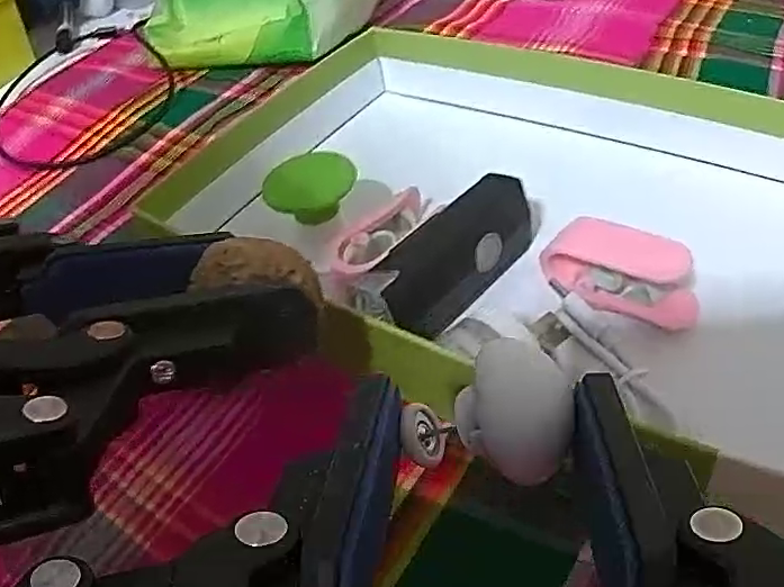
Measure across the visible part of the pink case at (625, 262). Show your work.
Physical span ≈ 2.6 cm
Endpoints: (612, 312), (635, 230)
Span in the image = √((635 − 612)² + (312 − 230)²) = 85 px
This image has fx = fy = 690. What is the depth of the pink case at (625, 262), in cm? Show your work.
Distance = focal length × physical span / span in the image = 690 × 2.6 / 85 = 21.1 cm
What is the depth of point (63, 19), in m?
0.527
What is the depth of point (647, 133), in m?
0.270
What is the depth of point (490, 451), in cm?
11.1
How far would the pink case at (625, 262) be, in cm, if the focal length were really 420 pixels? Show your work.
Distance = focal length × physical span / span in the image = 420 × 2.6 / 85 = 12.8 cm
